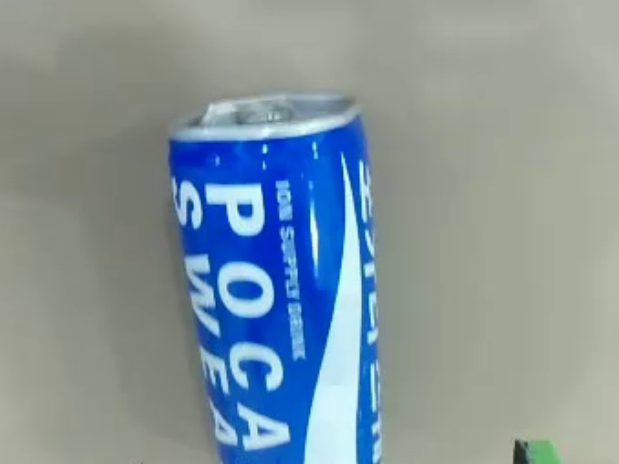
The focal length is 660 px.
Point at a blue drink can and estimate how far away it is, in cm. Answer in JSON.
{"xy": [272, 174], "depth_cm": 14.5}
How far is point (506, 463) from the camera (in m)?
0.244
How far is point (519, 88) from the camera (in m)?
0.187
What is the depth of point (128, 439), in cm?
23.9
